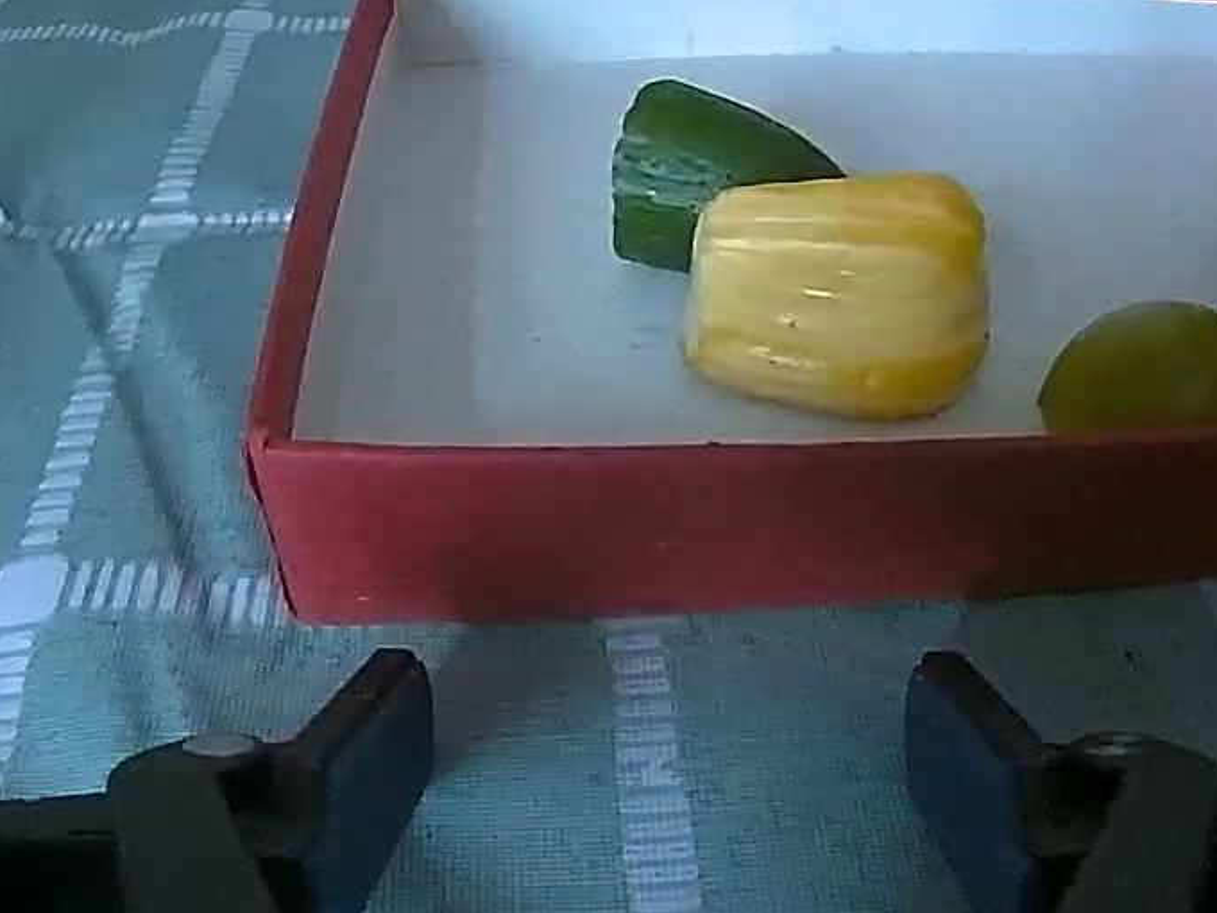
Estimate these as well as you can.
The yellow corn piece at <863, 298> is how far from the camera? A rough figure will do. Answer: 20 cm.
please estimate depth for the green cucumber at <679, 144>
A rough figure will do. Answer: 23 cm.
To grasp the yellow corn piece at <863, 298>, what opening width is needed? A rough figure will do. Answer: 5 cm.
